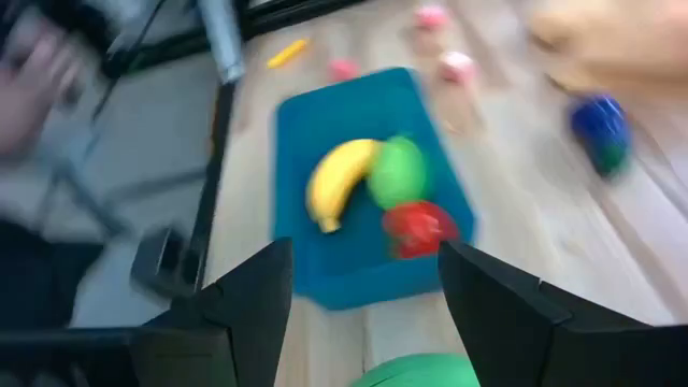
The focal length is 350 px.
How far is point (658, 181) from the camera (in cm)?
25.0
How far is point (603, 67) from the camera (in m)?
0.299
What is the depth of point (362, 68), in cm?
44.0
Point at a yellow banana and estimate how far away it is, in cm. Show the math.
Location: (342, 168)
Opposite edges: (315, 220), (357, 140)
Apparent span = sqrt((357 - 315)**2 + (220 - 140)**2) = 90 px
Real span ~ 7.7 cm
Distance = focal length * real span / apparent span = 350 * 7.7 / 90 = 29.9 cm
